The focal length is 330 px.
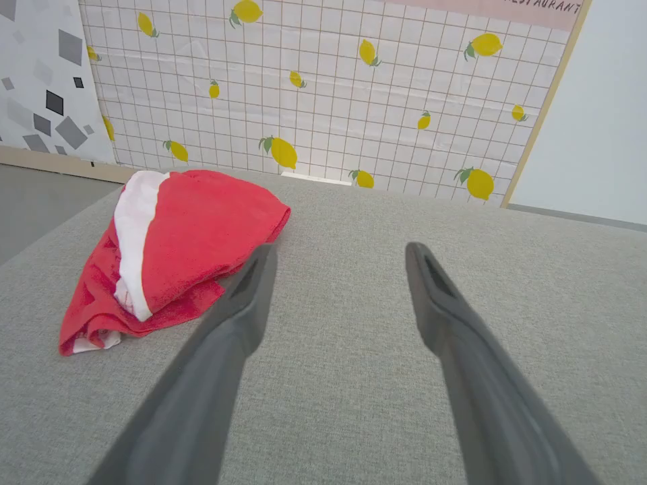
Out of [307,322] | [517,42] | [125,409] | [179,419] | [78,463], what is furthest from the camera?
[517,42]

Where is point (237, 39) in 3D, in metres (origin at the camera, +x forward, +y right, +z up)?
(0.808, -0.219, 0.520)

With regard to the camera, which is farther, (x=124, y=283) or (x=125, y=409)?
(x=124, y=283)

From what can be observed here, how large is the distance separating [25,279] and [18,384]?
12.1 cm

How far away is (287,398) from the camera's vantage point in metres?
0.211

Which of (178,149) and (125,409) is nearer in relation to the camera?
(125,409)

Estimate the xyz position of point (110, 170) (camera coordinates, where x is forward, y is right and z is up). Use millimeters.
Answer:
(1101, -727, 249)

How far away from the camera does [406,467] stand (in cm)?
18.6

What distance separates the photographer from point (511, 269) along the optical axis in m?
0.329

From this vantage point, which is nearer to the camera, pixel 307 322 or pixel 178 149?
pixel 307 322

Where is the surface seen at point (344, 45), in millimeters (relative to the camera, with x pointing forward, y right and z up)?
(784, 52, 489)

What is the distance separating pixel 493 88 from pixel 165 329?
2.912 feet

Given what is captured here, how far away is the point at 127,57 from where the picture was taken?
87.1cm

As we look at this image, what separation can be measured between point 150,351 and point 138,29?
94.7cm

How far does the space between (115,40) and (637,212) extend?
5.586ft

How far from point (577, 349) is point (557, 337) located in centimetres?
1.6

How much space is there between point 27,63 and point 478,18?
4.105 feet

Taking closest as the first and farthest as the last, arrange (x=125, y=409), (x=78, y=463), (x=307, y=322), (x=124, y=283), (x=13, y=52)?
(x=78, y=463)
(x=125, y=409)
(x=124, y=283)
(x=307, y=322)
(x=13, y=52)

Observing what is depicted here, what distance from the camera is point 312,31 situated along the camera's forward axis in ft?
2.545

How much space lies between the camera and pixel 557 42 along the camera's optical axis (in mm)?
713

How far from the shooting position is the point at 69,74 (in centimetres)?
91.9

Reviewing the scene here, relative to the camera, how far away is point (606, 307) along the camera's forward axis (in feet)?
0.969

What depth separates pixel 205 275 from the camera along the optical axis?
0.764ft
